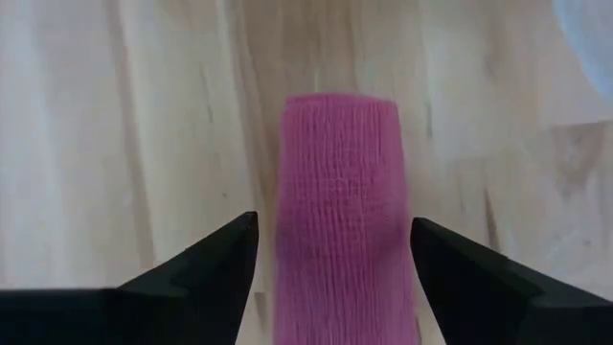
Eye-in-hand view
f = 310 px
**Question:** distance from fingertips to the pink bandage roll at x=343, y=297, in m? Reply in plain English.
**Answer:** The distance from the fingertips to the pink bandage roll at x=343, y=297 is 0.024 m.

